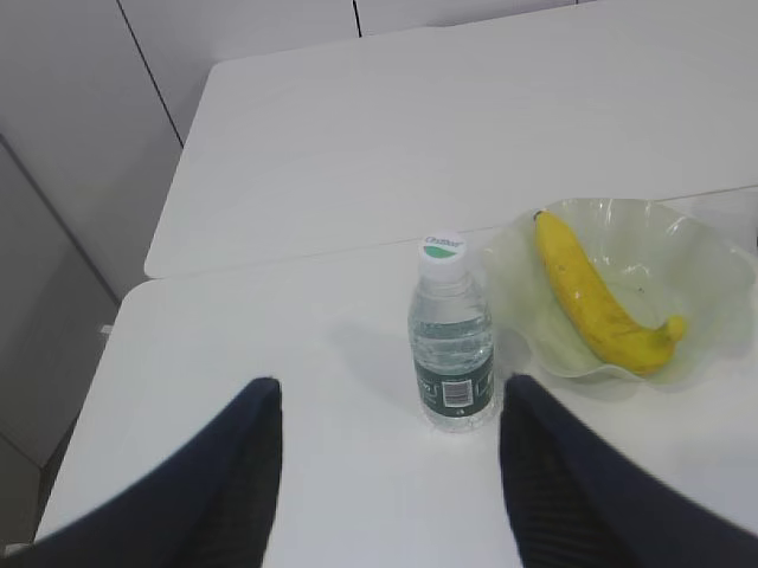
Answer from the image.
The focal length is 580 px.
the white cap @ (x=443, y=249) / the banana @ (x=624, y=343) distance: 18 centimetres.
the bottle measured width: 6 centimetres.
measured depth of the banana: 44 centimetres.
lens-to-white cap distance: 35 centimetres.
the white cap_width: 3 centimetres.
